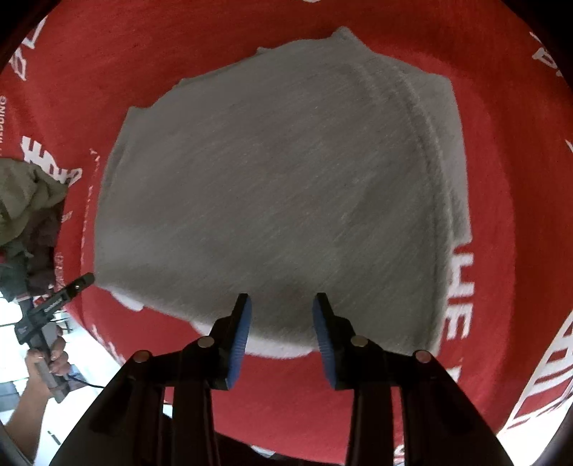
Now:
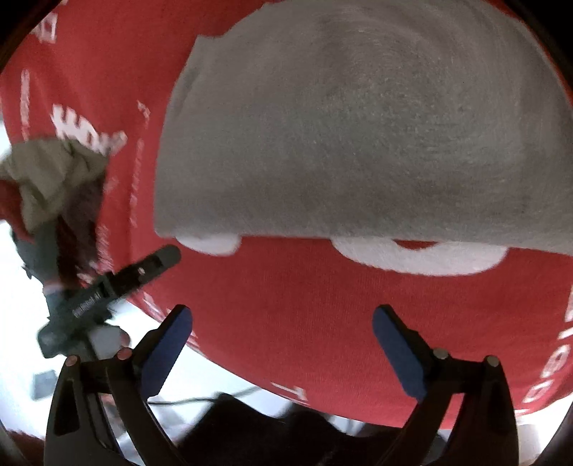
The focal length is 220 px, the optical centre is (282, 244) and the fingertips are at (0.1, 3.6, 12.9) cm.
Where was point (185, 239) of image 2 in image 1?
[115, 294]
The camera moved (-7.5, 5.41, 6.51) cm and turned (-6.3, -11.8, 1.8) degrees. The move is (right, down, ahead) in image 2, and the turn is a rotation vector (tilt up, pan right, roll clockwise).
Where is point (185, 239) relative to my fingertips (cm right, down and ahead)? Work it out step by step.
In image 1: (115, 294)
Lens distortion: too large to triangulate
Estimated depth: about 22.7 cm
Right of the camera: about -10.7 cm
Down from the camera: about -0.6 cm
Offset = (right, down, depth) - fingertips = (-10.7, -0.6, 22.7) - (0.1, 3.6, 12.9) = (-10.8, -4.2, 9.8) cm
Between the fingers? no
